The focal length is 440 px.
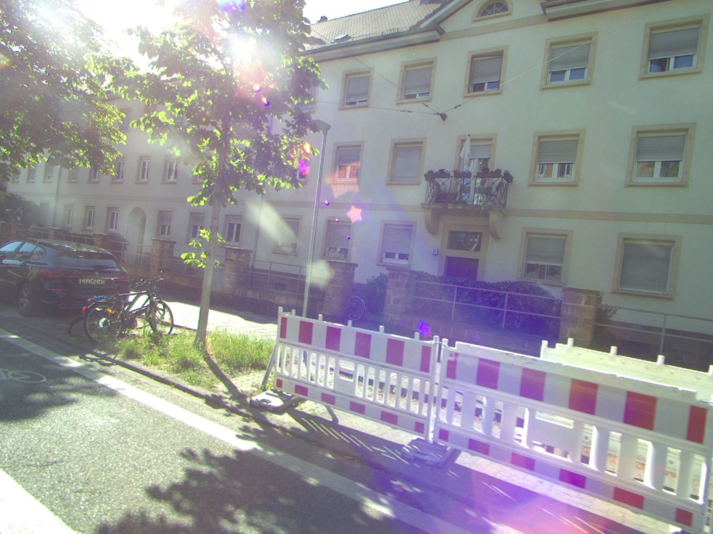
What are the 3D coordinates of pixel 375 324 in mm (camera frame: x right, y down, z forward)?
(579, 1609, 12752)

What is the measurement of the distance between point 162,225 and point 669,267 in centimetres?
2351

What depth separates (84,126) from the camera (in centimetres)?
1285

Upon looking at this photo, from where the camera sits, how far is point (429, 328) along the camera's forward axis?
29.8 feet

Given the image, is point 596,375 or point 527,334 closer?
point 596,375

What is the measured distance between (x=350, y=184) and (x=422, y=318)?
9829 mm

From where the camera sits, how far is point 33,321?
8.21 meters

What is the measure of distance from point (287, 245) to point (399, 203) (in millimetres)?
5636

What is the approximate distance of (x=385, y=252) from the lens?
55.6 feet

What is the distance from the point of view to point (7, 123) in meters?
13.0

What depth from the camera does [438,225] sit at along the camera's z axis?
15.6 meters

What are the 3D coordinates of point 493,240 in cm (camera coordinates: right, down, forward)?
(457, -85, 1454)

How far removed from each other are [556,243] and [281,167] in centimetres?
1007

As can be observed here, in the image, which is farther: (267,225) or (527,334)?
(267,225)

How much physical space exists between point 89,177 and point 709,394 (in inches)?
1314

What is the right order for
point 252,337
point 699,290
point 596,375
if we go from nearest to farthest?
point 596,375, point 252,337, point 699,290

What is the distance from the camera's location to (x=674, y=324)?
38.2ft

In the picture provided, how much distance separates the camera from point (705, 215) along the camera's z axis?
11483 millimetres

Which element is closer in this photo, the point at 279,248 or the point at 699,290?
the point at 699,290

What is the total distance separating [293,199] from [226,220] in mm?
4484

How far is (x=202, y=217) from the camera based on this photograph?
22940 millimetres

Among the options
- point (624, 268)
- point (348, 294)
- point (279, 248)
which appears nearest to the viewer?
point (348, 294)

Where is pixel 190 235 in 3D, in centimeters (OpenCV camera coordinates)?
(-868, -158, 2344)
